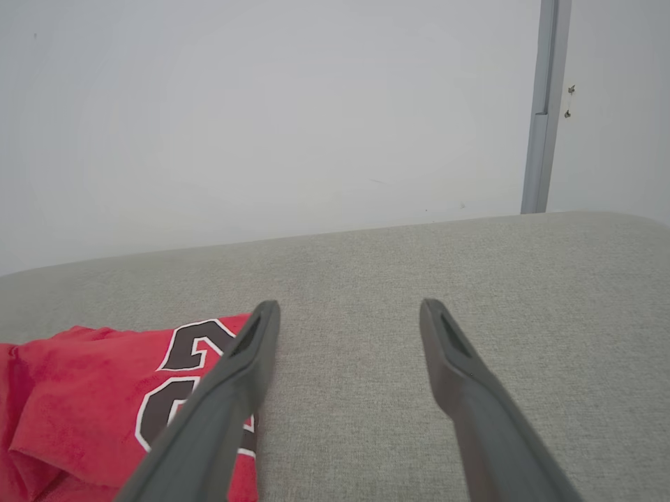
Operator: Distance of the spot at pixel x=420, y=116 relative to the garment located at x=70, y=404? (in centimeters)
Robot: About 54.4 centimeters.
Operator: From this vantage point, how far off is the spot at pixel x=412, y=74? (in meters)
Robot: About 0.512 meters.
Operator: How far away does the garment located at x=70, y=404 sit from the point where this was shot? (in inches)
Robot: About 7.7 inches.
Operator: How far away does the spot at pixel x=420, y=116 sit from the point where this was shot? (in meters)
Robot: About 0.544 meters.
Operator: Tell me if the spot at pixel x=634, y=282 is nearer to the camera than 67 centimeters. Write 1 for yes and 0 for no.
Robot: 1
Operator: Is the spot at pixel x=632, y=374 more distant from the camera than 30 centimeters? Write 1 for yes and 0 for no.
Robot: 0
